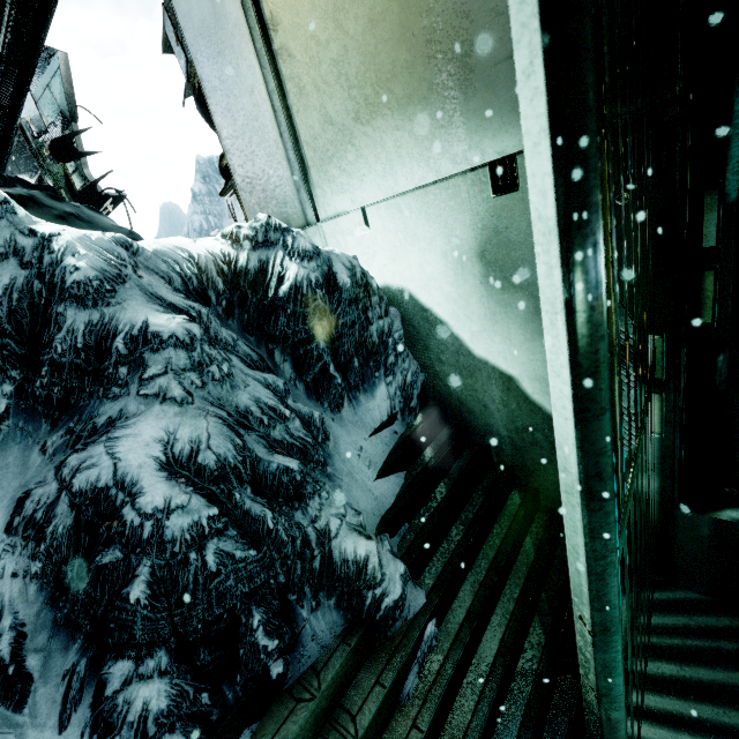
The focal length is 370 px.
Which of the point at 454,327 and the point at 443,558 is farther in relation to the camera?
the point at 454,327

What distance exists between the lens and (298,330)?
2.01 m

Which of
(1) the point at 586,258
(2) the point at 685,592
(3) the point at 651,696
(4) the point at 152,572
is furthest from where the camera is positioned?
(2) the point at 685,592

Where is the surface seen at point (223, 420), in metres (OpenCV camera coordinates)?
(-0.56, 0.20, 1.42)

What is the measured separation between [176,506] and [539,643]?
2012mm

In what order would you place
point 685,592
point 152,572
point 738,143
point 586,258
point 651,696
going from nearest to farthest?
1. point 586,258
2. point 152,572
3. point 738,143
4. point 651,696
5. point 685,592

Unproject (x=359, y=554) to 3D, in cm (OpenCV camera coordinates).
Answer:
(-5, 87, 173)

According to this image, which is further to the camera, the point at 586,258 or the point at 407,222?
the point at 407,222

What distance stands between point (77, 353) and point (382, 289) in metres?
1.88

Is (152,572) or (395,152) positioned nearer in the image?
(152,572)

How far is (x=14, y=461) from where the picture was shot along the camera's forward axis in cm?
126

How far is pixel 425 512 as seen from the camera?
2.24 meters

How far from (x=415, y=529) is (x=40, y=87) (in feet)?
25.8

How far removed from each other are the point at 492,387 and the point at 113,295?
2.13 meters

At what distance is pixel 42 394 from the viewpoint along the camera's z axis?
129 cm

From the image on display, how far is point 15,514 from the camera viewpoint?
3.96ft

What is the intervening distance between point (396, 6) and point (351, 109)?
20.5 inches

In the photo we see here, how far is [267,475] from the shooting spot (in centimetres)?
152

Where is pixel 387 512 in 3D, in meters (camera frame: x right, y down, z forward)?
(0.10, 0.82, 2.11)

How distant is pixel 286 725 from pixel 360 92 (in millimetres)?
3105

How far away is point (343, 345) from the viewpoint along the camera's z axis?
2.27 meters

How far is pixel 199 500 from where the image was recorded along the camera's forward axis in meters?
1.20

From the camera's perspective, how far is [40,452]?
1268 mm
